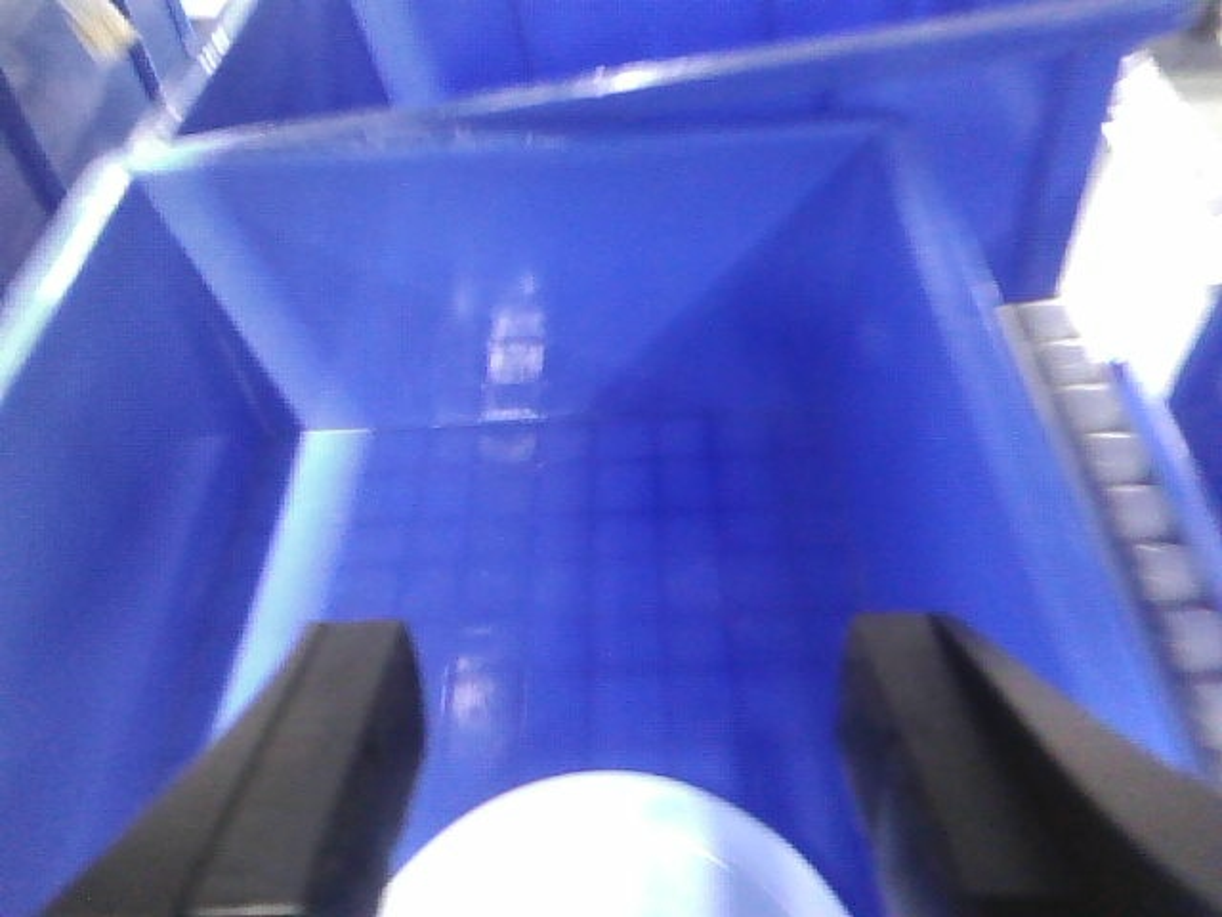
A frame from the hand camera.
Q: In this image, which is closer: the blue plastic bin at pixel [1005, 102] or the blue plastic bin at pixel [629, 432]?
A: the blue plastic bin at pixel [1005, 102]
